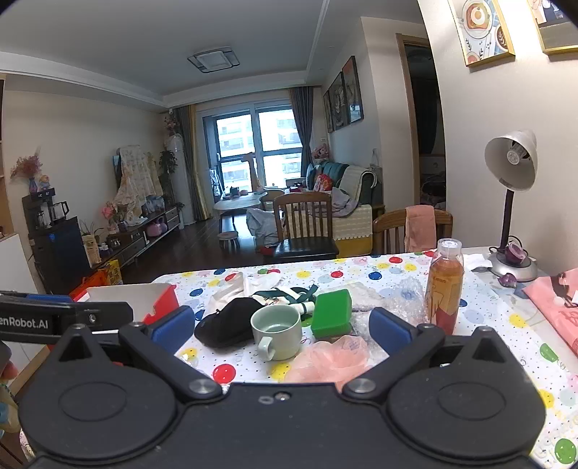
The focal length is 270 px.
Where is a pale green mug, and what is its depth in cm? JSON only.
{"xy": [276, 333], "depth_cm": 41.2}
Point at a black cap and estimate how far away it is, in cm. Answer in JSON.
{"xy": [227, 321], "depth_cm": 48.2}
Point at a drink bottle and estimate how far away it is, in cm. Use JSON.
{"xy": [444, 289], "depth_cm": 38.4}
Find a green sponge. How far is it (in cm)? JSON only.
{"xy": [330, 312], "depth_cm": 48.6}
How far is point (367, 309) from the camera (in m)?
0.546
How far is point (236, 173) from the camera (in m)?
5.161
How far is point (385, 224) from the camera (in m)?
1.179
